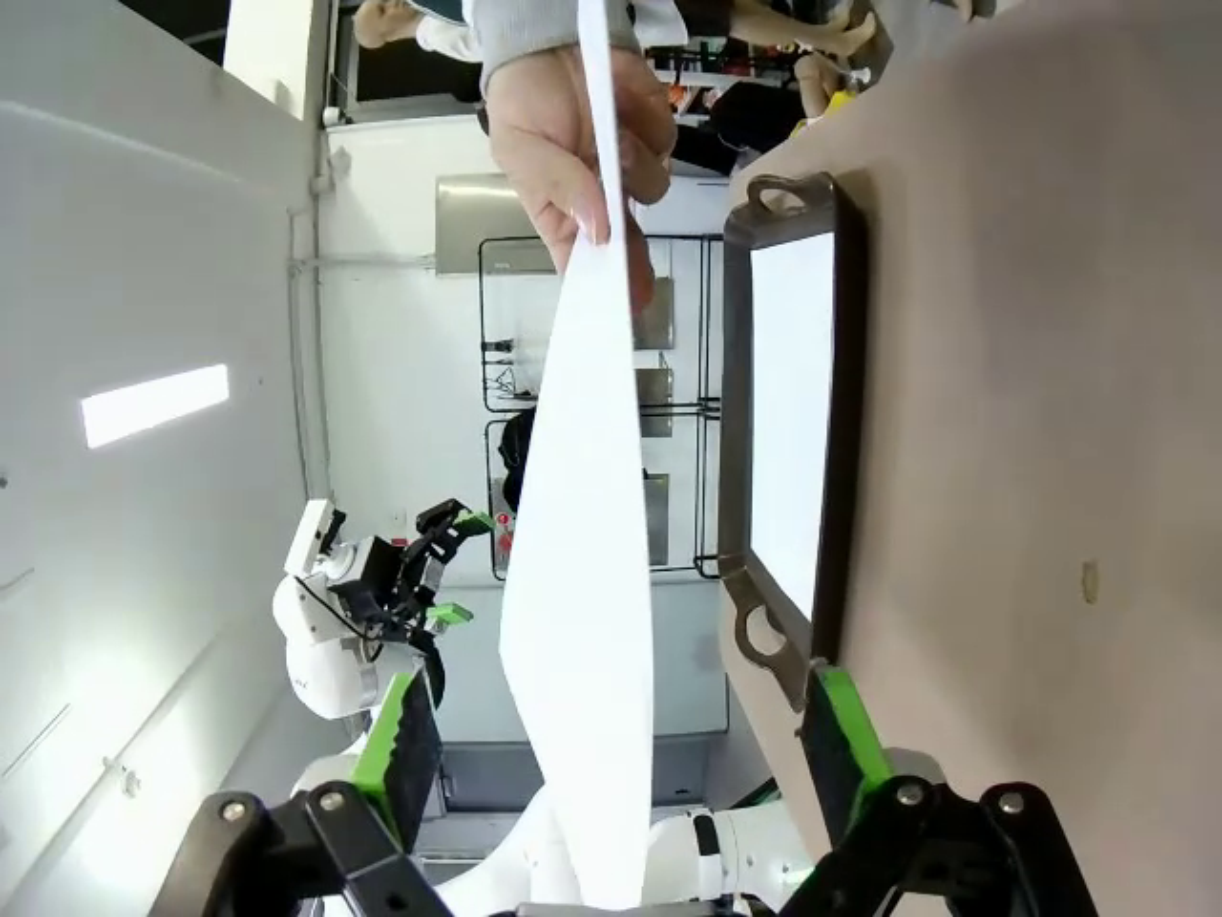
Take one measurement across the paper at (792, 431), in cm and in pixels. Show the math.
Actual size ≈ 29.8 cm
Edge pixels: (792, 243), (792, 598)
Size in the image = 598 - 243 = 355 px
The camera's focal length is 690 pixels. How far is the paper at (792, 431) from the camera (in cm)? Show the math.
Depth = focal length · actual size / size in the image = 690 · 29.8 / 355 = 57.9 cm
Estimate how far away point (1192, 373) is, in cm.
16.3
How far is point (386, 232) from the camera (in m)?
4.01
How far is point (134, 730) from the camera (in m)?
1.97
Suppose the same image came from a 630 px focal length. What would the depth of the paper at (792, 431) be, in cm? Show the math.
Depth = focal length · actual size / size in the image = 630 · 29.8 / 355 = 52.9 cm
